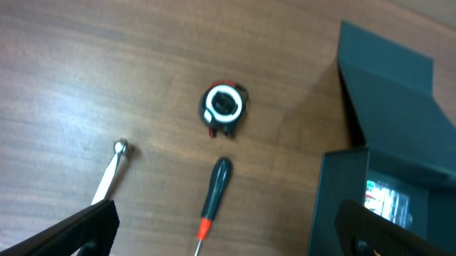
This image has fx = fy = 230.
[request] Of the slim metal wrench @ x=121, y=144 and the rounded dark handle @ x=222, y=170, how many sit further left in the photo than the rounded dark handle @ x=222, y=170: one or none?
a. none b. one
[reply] b
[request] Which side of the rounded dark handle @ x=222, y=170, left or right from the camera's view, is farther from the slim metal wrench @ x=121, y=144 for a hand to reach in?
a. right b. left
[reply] a
